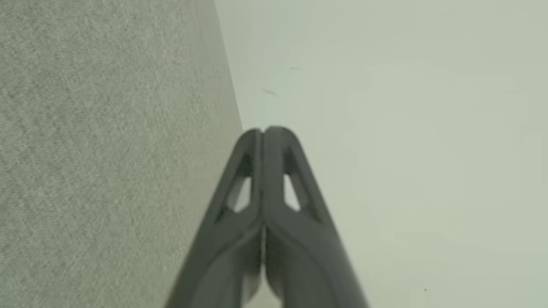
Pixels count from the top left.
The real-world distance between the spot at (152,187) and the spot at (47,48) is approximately thirteen centimetres.
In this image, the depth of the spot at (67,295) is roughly twenty-three centimetres.
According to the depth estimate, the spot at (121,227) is twenty-eight centimetres from the camera.
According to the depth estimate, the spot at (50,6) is twenty-three centimetres from the camera.
